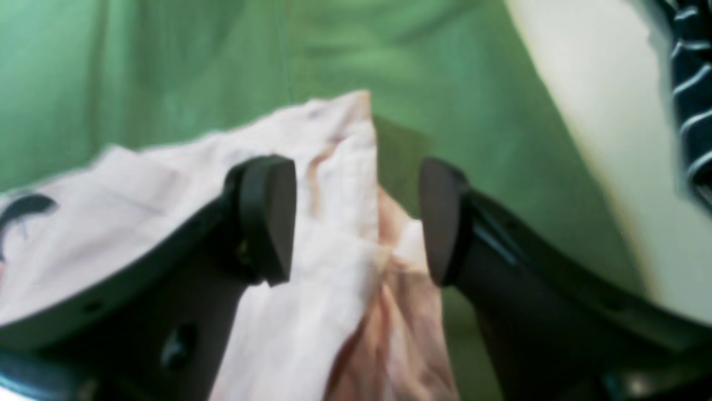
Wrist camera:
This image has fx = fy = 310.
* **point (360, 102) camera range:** 16.7 centimeters.
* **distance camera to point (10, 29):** 23.9 centimeters.
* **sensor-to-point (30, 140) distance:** 20.5 centimeters.
